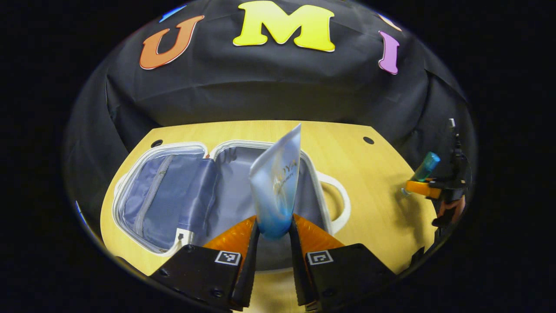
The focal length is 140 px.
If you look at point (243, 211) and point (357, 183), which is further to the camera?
point (357, 183)

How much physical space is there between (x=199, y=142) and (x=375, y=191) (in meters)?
0.445

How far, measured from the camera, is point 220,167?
0.271m

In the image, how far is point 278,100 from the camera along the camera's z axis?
0.438 meters

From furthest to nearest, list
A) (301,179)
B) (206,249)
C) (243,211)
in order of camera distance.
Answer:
(301,179) > (243,211) > (206,249)

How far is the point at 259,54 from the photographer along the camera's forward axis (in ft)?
1.000

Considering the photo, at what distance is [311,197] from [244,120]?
406 millimetres

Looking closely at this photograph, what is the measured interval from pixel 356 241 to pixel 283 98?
498 mm

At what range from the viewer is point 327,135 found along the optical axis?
44.9cm

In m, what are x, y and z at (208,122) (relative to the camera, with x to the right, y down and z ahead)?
(-0.272, -0.157, 0.477)

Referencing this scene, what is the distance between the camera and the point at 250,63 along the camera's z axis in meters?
0.324

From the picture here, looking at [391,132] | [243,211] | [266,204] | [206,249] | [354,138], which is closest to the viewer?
[206,249]

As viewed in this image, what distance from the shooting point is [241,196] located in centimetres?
24.6

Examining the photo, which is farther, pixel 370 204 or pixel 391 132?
pixel 391 132

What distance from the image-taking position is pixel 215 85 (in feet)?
1.206

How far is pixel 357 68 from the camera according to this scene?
1.091 feet

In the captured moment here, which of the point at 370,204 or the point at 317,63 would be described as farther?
the point at 317,63

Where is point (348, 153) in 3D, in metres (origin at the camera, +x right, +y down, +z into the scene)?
(0.216, -0.017, 0.382)

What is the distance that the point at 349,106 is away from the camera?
46.7cm

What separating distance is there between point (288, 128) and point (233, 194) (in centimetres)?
32.0

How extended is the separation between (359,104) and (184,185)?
2.120 feet

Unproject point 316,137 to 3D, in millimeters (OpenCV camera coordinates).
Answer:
(130, -78, 437)

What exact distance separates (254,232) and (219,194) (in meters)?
0.160
